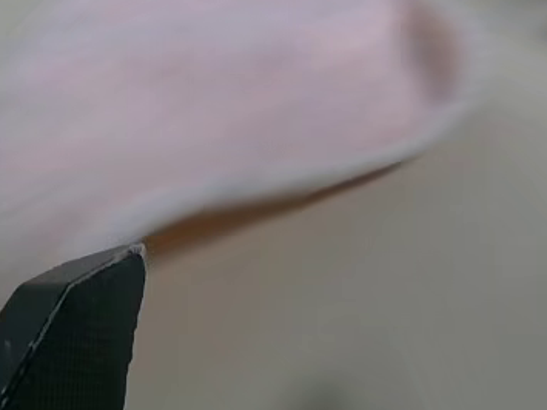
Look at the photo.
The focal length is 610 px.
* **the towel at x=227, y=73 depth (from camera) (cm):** 22.2
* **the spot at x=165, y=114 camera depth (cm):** 20.4
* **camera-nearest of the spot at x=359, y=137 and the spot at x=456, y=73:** spot at x=359, y=137
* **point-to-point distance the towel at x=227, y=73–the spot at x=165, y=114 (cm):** 3.2
